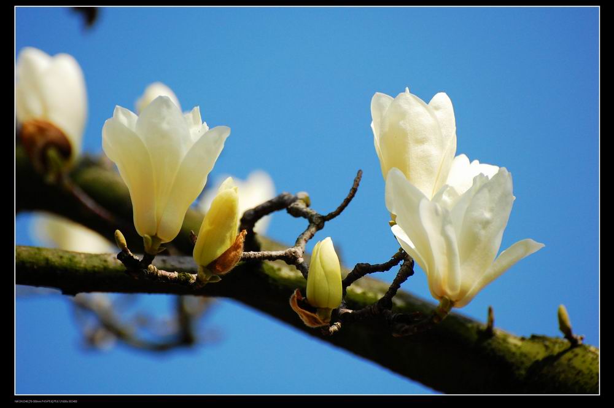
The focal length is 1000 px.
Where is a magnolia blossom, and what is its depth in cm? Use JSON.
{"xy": [457, 229], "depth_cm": 56.7}
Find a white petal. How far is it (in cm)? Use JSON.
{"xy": [164, 145], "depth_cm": 59.2}
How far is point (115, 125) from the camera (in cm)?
59.0
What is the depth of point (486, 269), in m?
0.571
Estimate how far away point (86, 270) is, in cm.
72.7
